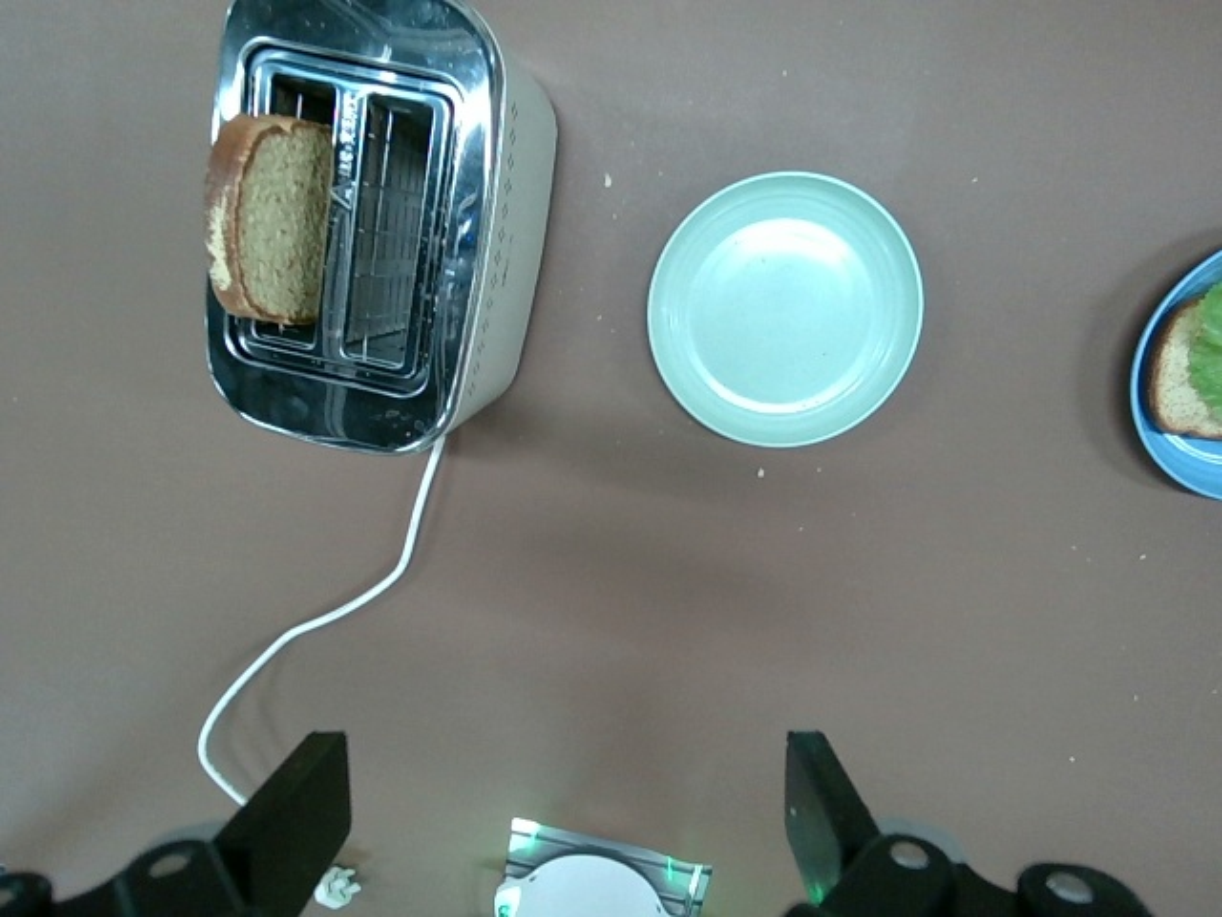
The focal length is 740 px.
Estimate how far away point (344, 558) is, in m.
0.65
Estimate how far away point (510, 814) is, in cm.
71.4
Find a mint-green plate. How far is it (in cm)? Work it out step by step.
Pixel: (787, 304)
Edges: (784, 172), (784, 446)
Apparent size = 446 - 172 = 274 px
Real size ≈ 19.8 cm
Depth = focal length × real size / apparent size = 740 × 19.8 / 274 = 53.5 cm
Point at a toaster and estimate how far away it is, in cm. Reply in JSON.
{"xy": [443, 128], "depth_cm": 37.6}
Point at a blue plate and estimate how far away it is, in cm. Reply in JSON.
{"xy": [1190, 459], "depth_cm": 55.4}
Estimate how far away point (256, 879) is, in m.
0.11
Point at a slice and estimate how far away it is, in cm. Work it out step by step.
Pixel: (270, 163)
Edges: (257, 317), (274, 117)
Apparent size = √((274 - 257)² + (317 - 117)²) = 201 px
Real size ≈ 9.9 cm
Depth = focal length × real size / apparent size = 740 × 9.9 / 201 = 36.4 cm
